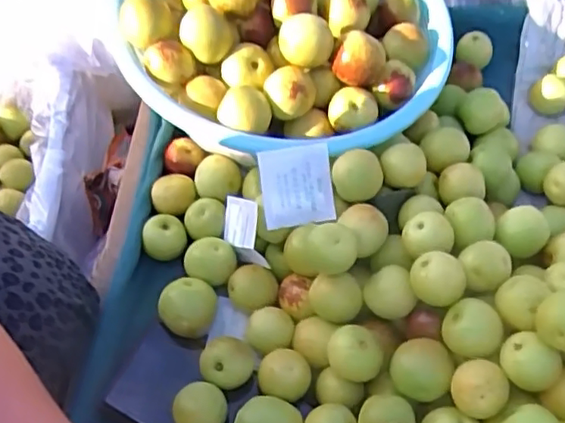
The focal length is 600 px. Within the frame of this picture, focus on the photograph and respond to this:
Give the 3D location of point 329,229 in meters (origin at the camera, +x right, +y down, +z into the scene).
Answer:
(0.031, 0.012, 0.394)

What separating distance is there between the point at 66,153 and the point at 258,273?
0.331 m

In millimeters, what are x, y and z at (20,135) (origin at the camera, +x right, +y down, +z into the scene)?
(-335, -96, 797)

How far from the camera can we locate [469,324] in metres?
0.372

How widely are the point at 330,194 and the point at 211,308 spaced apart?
11.8 centimetres

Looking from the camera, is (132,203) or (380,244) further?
(132,203)

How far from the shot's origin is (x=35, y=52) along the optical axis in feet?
2.413

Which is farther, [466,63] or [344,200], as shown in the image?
[466,63]

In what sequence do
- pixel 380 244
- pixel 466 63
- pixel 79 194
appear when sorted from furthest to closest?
pixel 79 194 → pixel 466 63 → pixel 380 244

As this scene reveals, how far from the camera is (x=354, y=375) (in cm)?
39.3

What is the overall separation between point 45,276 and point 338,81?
250 mm

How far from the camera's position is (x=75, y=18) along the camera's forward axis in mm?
723

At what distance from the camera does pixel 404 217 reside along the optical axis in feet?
1.444

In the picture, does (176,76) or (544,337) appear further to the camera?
(176,76)

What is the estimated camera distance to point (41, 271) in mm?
372

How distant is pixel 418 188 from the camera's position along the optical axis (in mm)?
452

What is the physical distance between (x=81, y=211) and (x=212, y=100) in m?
0.324

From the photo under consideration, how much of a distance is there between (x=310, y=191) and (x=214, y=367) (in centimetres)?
14.0

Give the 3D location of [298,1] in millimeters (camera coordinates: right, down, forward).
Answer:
(13, -157, 465)

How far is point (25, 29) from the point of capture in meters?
0.740

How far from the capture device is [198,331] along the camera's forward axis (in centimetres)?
42.8

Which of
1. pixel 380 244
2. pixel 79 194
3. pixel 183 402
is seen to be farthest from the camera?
pixel 79 194

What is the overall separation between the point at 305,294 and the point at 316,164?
9.3 centimetres
